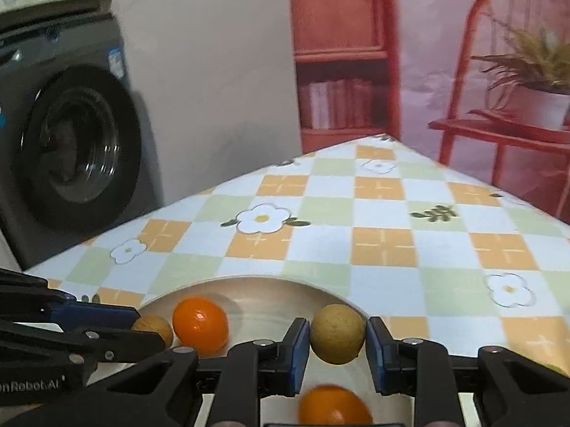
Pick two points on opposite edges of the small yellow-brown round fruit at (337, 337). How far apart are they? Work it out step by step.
Real size ≈ 2.4 cm
Opposite edges: (337, 304), (337, 364)
Apparent size = 364 − 304 = 60 px
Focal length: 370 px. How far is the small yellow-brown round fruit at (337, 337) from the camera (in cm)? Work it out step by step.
Depth = focal length × real size / apparent size = 370 × 2.4 / 60 = 14.8 cm
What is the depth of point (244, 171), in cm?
118.3
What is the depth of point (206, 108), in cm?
107.7
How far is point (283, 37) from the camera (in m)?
0.924
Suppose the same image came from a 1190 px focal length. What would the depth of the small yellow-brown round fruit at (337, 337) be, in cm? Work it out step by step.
Depth = focal length × real size / apparent size = 1190 × 2.4 / 60 = 47.6 cm
